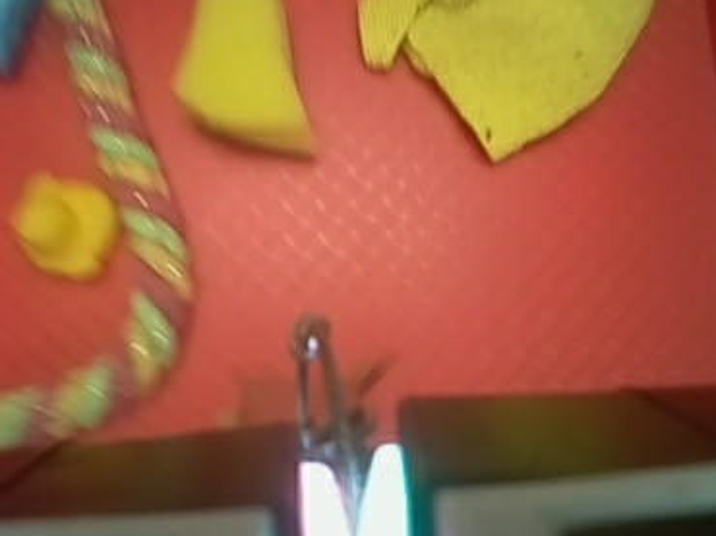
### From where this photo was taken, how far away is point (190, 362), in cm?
Somewhere near 22.0 centimeters.

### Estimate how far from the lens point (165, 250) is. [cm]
It's about 21.2 centimeters away.

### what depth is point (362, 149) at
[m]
It's about 0.229 meters away.

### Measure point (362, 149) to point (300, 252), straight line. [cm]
About 4.3 centimeters apart.

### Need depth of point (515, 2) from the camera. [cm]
20.2 centimeters.

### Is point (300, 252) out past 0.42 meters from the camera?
no

